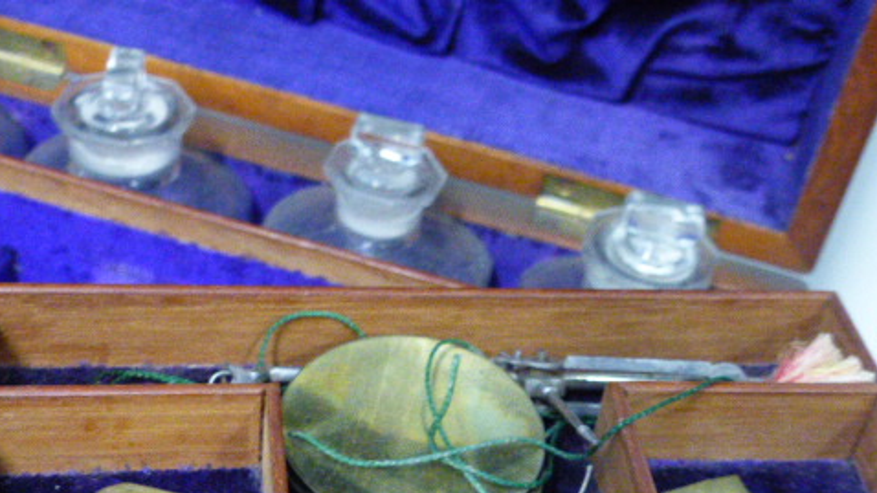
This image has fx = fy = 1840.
Operator: Hey, how wide's the apothecary bottle at (386, 204)?
Robot: 48 millimetres
Operator: Range to the glass bottle at (652, 253)?
Robot: 455 millimetres
Operator: Using depth, how far is the glass bottle at (652, 253) from the apothecary bottle at (386, 204)?
Robot: 68 millimetres
Operator: Looking at this photo, what's the depth of the apothecary bottle at (386, 204)?
Robot: 464 millimetres
